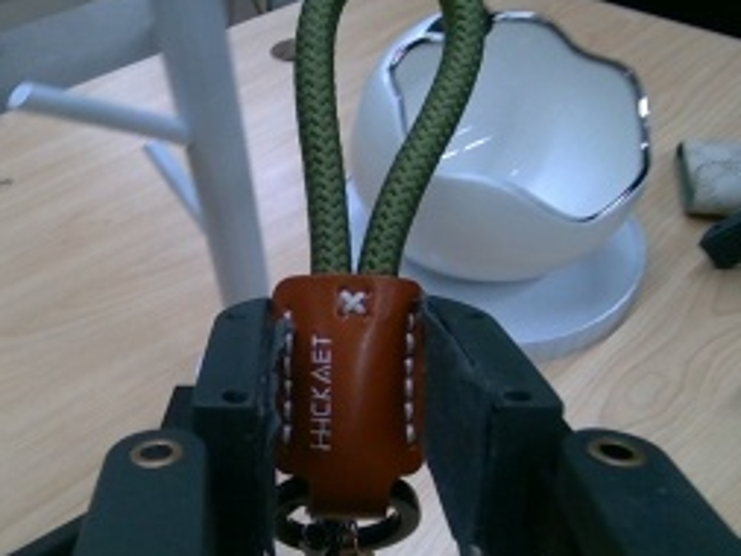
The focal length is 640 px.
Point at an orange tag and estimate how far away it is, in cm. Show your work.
Pixel: (349, 355)
Opposite edges: (348, 276), (348, 516)
Apparent span = 516 - 276 = 240 px
Physical span ≈ 3.8 cm
Depth = focal length * physical span / apparent span = 640 * 3.8 / 240 = 10.1 cm
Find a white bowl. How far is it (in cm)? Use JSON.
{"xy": [540, 174], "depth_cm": 32.7}
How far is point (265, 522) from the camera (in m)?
0.080
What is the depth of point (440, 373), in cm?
9.4
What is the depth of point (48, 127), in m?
0.474
